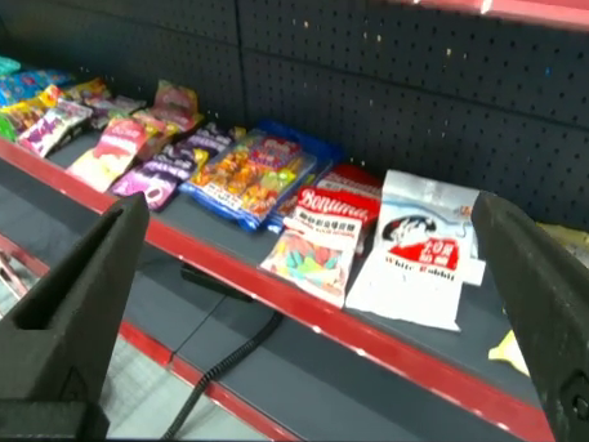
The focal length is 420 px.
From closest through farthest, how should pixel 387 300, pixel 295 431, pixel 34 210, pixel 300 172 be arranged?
pixel 387 300, pixel 300 172, pixel 295 431, pixel 34 210

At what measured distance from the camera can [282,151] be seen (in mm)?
736

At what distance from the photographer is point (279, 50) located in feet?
2.337

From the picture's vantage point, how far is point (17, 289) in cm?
117.2

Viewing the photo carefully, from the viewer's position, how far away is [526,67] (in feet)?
1.788

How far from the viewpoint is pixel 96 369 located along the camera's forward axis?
89mm

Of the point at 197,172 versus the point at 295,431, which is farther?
the point at 295,431

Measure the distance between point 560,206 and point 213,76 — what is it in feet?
2.066

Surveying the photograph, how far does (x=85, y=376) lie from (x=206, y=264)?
56.0cm

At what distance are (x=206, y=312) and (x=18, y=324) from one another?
3.182ft

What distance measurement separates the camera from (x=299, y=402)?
2.858 ft

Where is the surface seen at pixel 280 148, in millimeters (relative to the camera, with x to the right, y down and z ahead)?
(-24, -125, 741)

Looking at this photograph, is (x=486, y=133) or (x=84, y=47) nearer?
(x=486, y=133)

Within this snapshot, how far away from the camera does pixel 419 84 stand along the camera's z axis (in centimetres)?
62.4

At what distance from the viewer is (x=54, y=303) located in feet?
0.281

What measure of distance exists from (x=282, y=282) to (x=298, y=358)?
0.417 metres

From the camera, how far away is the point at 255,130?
784 mm

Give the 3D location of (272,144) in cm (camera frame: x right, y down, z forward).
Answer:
(-3.7, -13.3, 74.7)

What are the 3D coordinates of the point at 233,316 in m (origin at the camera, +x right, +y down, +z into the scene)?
(-0.142, 0.227, 1.007)

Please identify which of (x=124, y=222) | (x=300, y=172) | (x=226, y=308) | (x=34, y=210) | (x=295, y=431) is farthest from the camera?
(x=34, y=210)

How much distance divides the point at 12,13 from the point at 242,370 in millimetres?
1051

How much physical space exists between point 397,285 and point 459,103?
0.908 ft

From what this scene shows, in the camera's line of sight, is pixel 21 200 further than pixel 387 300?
Yes
